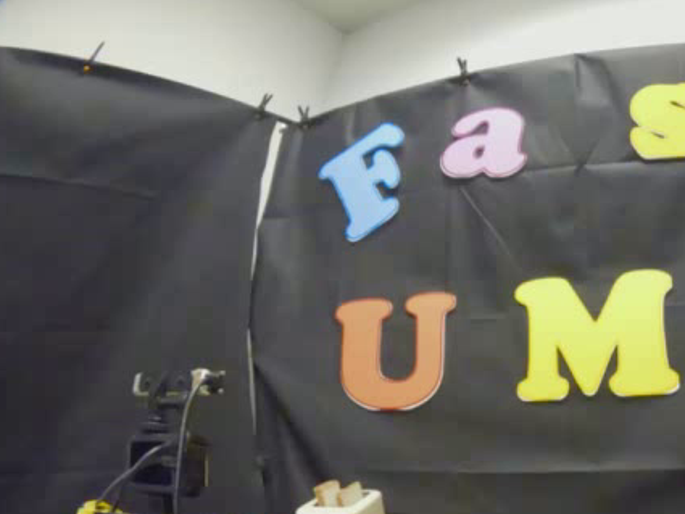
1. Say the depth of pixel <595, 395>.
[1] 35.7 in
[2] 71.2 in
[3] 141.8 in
1
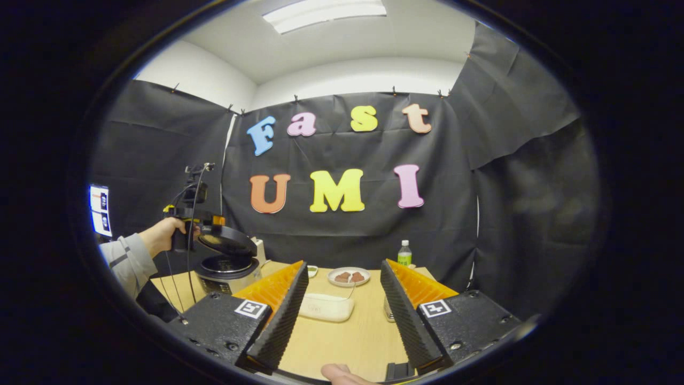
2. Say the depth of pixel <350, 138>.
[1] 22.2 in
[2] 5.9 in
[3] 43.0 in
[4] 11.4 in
3
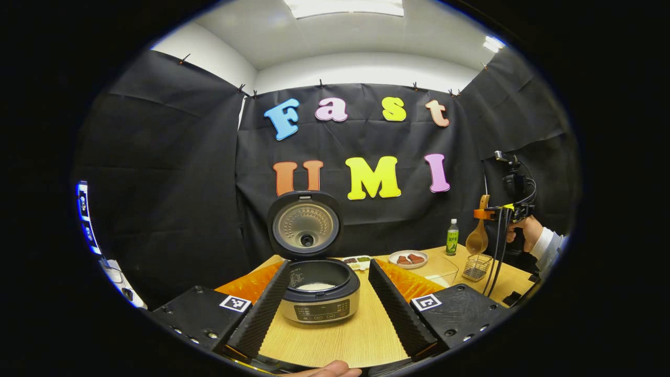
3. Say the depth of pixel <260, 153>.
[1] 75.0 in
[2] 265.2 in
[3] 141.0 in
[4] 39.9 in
4
